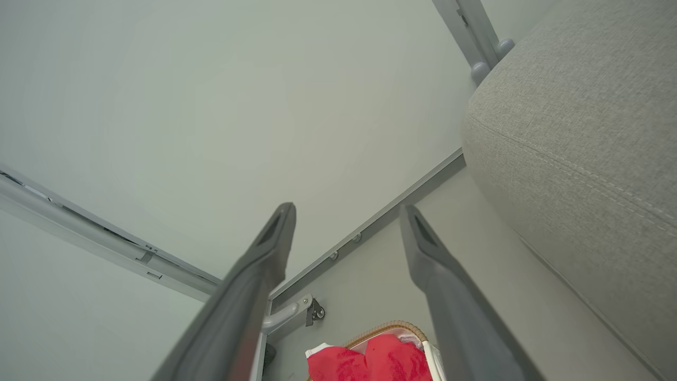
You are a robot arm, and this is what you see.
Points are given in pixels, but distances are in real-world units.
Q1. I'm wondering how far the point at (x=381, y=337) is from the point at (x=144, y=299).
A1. 58.2 cm

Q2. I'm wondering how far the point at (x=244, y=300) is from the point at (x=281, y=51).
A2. 57.4 cm

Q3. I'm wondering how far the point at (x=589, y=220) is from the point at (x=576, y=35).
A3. 19.2 cm

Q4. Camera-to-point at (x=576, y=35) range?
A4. 24.9 cm

